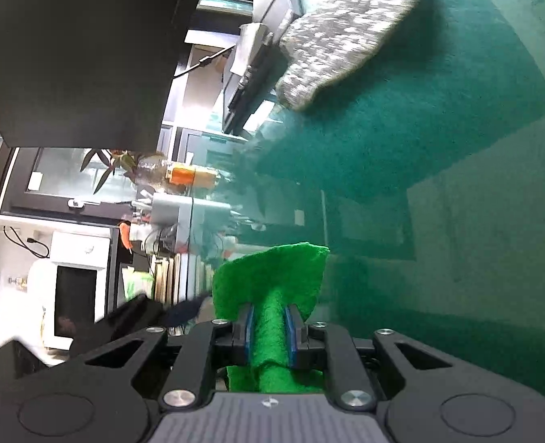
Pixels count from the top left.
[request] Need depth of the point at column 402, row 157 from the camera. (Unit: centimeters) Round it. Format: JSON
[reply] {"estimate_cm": 13}
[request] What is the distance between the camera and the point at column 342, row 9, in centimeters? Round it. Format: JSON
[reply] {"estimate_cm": 17}
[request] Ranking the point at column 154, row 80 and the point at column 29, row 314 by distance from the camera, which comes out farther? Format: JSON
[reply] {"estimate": "point at column 29, row 314"}
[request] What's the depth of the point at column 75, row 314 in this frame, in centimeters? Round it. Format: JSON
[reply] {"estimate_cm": 87}
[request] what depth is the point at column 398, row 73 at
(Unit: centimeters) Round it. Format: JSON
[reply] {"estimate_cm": 14}
